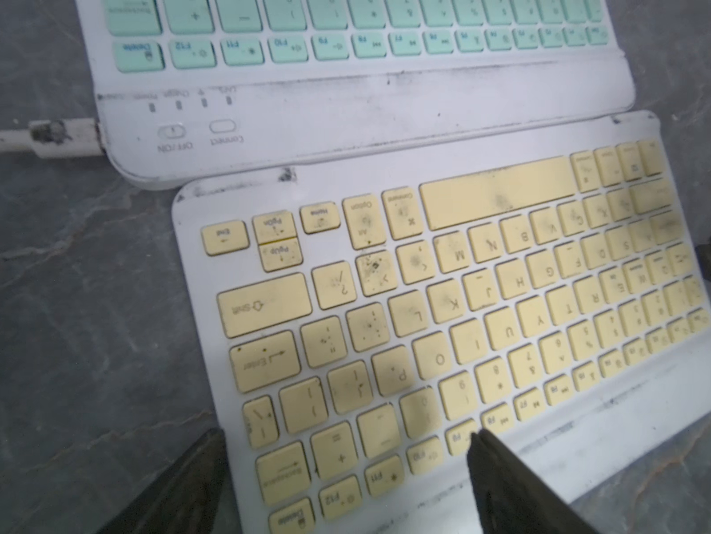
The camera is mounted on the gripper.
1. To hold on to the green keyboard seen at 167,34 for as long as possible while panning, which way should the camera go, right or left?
left
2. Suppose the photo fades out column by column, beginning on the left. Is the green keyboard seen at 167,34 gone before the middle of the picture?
yes
